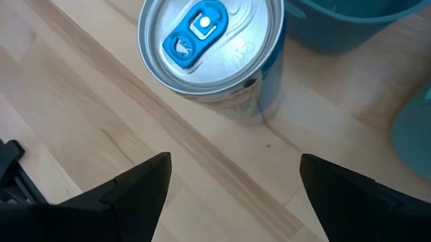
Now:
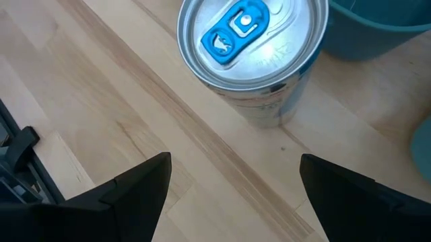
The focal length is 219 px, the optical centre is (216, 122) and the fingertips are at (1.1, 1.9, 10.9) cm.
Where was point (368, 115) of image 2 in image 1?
[351, 107]
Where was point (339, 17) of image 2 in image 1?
[312, 14]
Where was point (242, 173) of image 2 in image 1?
[231, 173]
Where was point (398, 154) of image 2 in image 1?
[382, 144]
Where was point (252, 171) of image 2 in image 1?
[241, 171]
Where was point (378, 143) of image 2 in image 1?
[362, 134]
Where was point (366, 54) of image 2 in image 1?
[343, 47]
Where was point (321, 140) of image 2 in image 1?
[306, 135]
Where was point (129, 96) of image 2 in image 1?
[113, 103]
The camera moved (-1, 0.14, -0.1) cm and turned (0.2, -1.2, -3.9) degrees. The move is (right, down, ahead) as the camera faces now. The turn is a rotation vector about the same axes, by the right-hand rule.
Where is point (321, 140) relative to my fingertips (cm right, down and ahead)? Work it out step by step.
In image 1: (306, 135)
Lens distortion: small
Without the rotation = (306, 135) rotated by (-0.2, 1.2, 3.9) degrees = (310, 142)
Disparity in x = 310 − 321 = -11 px
Pixels from centre = 310 − 216 = 94 px
Depth = (focal length × move right − pixels from centre × move ahead) / disparity = (219 × (-1) − 94 × (-0.1)) / (-11) = (-219 − (-9.4)) / (-11) = -209.6 / (-11) = 19.1 cm
Right of the camera = (x − centre x) × depth / focal length = (321 − 216) × 19.1 / 219 = 9.2 cm
Down from the camera = (y − centre y) × depth / focal length = (140 − 122) × 19.1 / 219 = 1.6 cm
From the fingertips = (right, down, depth) − fingertips = (9.2, 1.6, 19.1) − (1.1, 1.9, 10.9) = (8.1, -0.3, 8.2) cm
Is that point where the fingertips would close? no
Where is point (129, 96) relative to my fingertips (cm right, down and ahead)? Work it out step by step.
In image 1: (113, 103)
Lens distortion: small
Without the rotation = (113, 103) rotated by (-0.2, 1.2, 3.9) degrees = (120, 97)
Disparity in x = 120 − 129 = -9 px, too small to triangulate
Depth ≈ 24.7 cm
Right of the camera = (x − centre x) × depth / focal length = (129 − 216) × 24.7 / 219 = -9.8 cm
Down from the camera = (y − centre y) × depth / focal length = (96 − 122) × 24.7 / 219 = -2.9 cm
From the fingertips = (right, down, depth) − fingertips = (-9.8, -2.9, 24.7) − (1.1, 1.9, 10.9) = (-10.9, -4.8, 13.8) cm
Is that point where the fingertips would close? no
